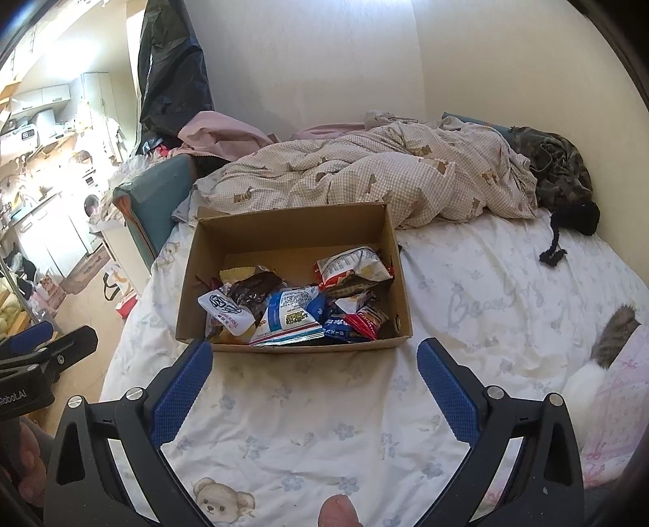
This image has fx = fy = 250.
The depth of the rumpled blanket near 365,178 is 53.3cm.
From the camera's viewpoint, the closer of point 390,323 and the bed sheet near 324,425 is the bed sheet near 324,425.
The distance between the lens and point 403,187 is 47.8cm.
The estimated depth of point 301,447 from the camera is 22.6cm.
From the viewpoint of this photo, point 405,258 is 45.4cm away.
